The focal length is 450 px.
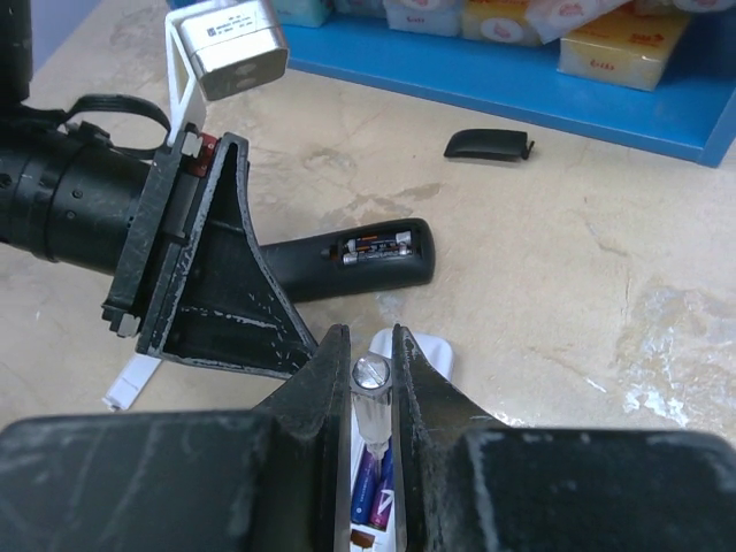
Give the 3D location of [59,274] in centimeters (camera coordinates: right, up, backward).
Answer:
(-27.6, 0.8, -38.9)

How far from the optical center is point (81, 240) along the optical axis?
19.1cm

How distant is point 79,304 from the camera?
36.7 cm

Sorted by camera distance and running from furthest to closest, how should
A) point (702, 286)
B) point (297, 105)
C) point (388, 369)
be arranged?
point (297, 105) > point (702, 286) > point (388, 369)

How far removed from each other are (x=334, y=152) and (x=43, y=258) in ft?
0.747

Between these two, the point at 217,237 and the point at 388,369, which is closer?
the point at 388,369

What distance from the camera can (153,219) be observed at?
0.186 metres

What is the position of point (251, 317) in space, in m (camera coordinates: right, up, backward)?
(-0.059, -0.016, -0.211)

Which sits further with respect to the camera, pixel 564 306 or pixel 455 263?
pixel 455 263

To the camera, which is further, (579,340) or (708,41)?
(708,41)

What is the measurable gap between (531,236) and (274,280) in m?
0.172

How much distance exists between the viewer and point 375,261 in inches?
11.42

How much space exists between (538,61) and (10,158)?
1.111 ft

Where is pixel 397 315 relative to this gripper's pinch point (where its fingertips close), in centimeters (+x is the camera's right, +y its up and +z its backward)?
(1.4, -0.3, -14.2)

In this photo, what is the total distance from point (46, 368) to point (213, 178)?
0.267 meters

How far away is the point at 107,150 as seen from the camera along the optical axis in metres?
0.202

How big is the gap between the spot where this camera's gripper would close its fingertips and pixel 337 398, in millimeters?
61

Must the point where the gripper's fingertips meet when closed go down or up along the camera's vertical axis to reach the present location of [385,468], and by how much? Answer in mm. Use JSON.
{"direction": "down", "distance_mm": 77}

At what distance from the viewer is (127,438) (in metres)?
0.034

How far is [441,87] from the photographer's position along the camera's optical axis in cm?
35.8

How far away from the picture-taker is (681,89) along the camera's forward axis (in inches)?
11.77

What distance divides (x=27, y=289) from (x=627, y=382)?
0.468 metres

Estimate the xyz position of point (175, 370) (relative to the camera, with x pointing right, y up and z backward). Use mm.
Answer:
(-141, -61, -314)

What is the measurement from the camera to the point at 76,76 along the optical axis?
1.776ft

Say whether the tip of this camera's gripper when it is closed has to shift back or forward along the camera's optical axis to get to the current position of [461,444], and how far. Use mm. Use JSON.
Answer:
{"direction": "back", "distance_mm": 110}

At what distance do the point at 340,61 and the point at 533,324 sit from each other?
0.292 m

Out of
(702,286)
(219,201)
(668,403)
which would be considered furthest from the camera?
(702,286)
